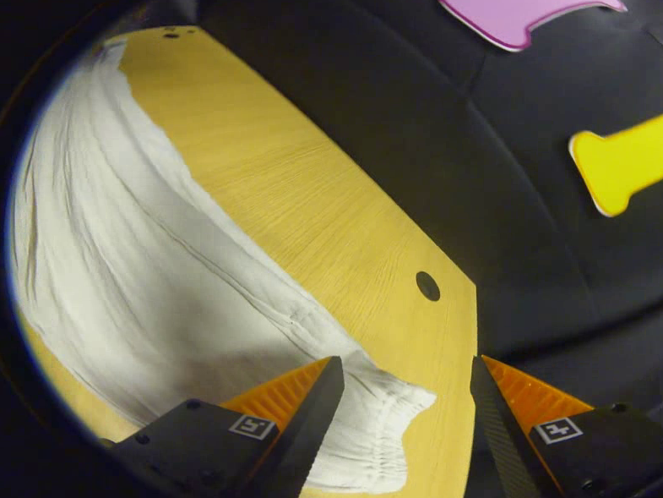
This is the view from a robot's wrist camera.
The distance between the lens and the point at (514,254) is 42 cm.
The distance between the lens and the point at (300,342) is 21 cm.
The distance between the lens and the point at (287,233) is 29 cm.
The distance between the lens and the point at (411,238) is 44 cm.
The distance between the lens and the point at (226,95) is 36 cm.
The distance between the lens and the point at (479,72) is 26 cm.
